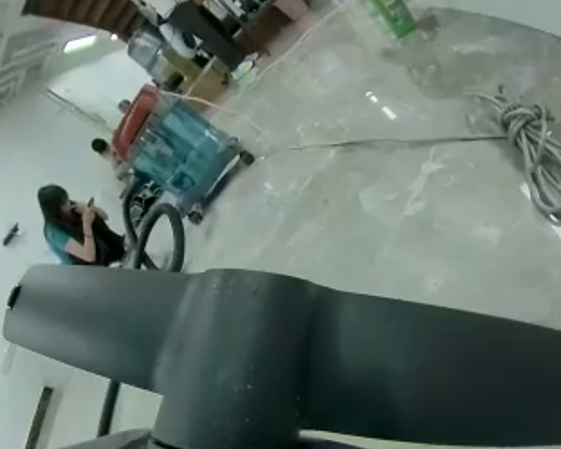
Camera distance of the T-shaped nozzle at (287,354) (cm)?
7.7 centimetres

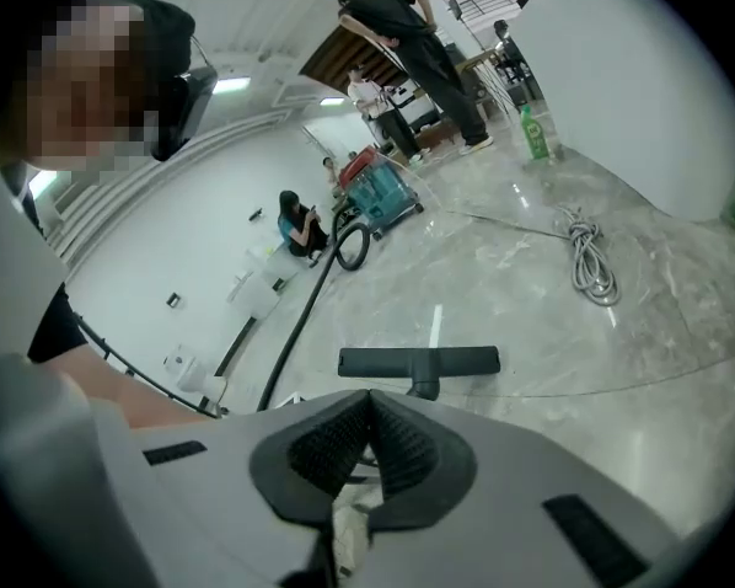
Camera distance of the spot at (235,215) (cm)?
262.2 centimetres

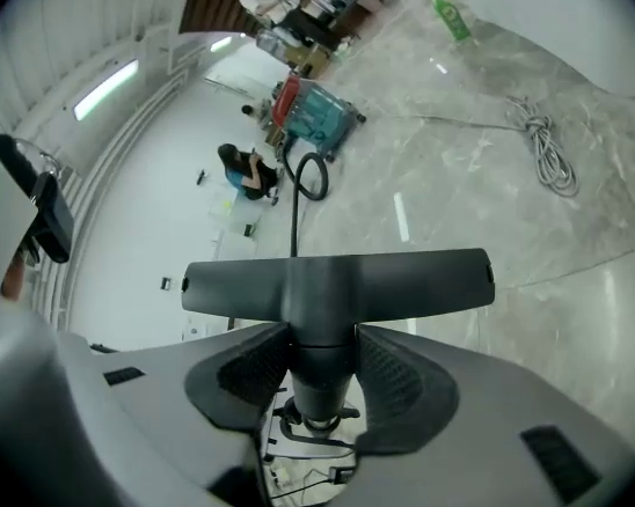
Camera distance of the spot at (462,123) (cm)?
35.4 centimetres

